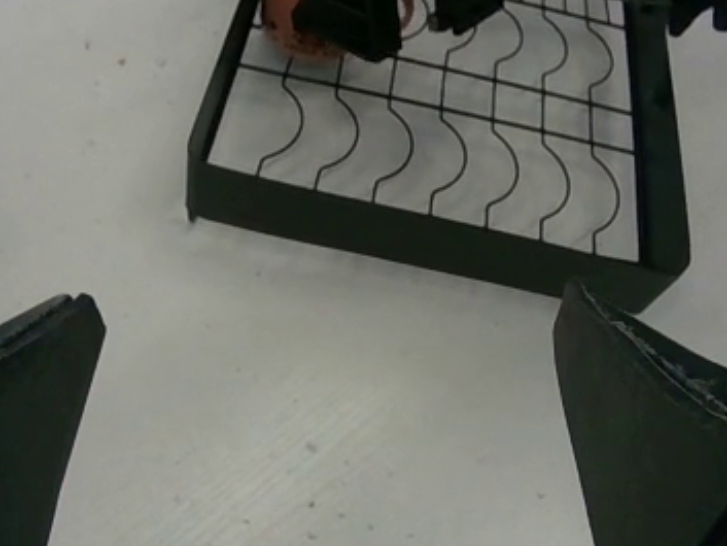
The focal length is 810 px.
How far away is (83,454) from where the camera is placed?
40.2cm

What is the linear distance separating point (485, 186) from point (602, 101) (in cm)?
12.6

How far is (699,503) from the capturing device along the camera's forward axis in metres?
0.091

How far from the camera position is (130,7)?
553 mm

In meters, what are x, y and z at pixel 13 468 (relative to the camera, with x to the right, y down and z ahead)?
(-0.049, 0.027, 0.114)

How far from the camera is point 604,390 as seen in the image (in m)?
0.123

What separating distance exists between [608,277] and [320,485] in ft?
0.631

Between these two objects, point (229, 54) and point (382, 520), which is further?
point (229, 54)

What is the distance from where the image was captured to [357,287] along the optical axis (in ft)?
1.566

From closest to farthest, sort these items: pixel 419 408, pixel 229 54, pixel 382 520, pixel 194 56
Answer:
pixel 382 520, pixel 419 408, pixel 229 54, pixel 194 56

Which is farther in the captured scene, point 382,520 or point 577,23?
point 577,23

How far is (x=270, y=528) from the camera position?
1.320 feet

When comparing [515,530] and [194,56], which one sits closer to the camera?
[515,530]

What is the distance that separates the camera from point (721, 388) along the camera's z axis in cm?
9.8

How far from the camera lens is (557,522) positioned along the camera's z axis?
432 millimetres

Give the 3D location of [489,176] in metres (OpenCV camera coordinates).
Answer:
(0.081, -0.063, 0.519)

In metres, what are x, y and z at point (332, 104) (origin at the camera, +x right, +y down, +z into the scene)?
(-0.021, -0.112, 0.526)

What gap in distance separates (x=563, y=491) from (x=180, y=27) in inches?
15.33

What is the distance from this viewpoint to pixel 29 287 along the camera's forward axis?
1.441 feet

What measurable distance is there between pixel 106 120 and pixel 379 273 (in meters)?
0.199

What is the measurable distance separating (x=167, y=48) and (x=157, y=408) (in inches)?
10.04

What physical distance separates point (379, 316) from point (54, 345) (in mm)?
349

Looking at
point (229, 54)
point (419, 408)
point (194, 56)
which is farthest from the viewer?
point (194, 56)
